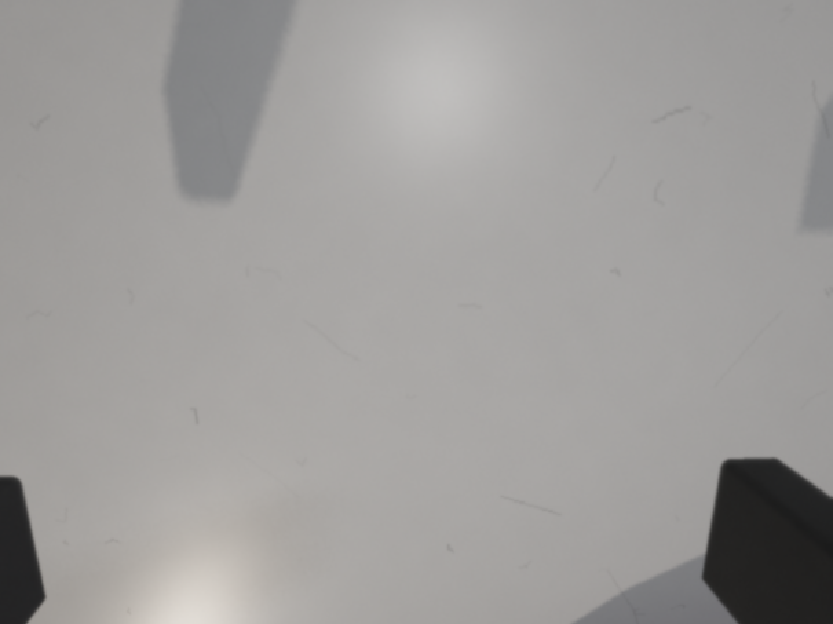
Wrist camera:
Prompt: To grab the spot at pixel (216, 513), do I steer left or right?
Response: Left

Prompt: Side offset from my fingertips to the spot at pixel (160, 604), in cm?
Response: 5.2 centimetres to the left

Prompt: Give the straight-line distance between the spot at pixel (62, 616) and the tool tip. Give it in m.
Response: Roughly 0.102 metres

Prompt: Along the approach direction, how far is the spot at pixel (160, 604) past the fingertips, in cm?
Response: Roughly 4.1 centimetres

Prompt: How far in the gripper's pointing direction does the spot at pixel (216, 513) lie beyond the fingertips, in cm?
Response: Roughly 3.9 centimetres

